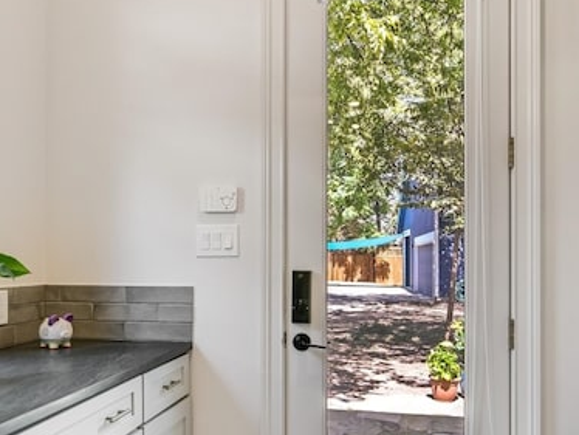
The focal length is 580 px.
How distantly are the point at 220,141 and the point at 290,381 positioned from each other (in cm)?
93

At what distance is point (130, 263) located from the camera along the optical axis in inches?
88.4

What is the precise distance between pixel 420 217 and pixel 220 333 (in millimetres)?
849

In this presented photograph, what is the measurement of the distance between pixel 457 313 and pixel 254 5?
135cm

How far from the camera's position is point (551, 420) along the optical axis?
6.42 feet

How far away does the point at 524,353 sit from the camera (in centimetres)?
198

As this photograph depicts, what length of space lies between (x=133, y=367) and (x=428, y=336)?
103 cm

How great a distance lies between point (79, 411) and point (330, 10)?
1.62 metres

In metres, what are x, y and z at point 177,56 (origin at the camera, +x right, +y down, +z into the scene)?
(-0.43, -0.61, 2.28)

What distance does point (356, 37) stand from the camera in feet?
7.15

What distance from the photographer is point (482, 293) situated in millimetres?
2038

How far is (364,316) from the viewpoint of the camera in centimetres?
211

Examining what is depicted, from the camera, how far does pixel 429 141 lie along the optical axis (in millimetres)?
2122

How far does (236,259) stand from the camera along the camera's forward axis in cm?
217

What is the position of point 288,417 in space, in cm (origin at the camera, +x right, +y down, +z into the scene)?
(0, 74, 210)

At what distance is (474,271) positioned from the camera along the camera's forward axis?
2052 mm

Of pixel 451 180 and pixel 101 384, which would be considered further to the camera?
pixel 451 180

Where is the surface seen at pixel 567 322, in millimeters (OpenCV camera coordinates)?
(937, 358, 1979)

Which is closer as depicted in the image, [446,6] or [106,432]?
[106,432]

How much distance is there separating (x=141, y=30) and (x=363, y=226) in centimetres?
115

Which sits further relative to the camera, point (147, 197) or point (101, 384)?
point (147, 197)
